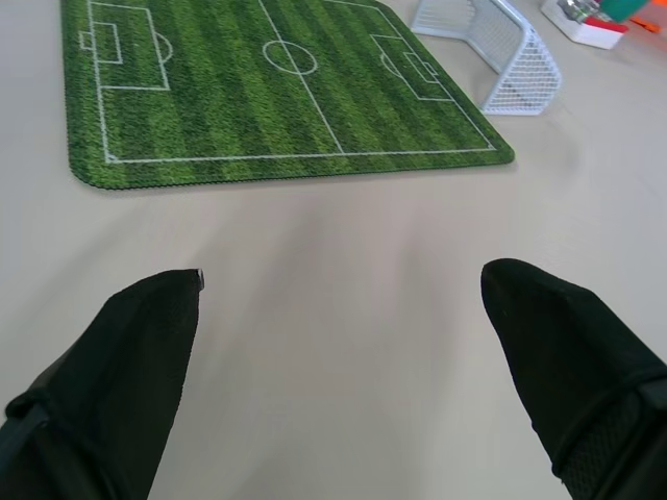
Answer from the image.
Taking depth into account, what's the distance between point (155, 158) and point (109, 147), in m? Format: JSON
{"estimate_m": 0.018}
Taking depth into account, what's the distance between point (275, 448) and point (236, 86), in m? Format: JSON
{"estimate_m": 0.170}
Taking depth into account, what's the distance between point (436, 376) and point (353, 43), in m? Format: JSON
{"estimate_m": 0.229}
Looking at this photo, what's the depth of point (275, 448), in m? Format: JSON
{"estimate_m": 0.110}
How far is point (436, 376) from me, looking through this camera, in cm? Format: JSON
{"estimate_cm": 13.6}
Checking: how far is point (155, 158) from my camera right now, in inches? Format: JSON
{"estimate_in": 6.4}
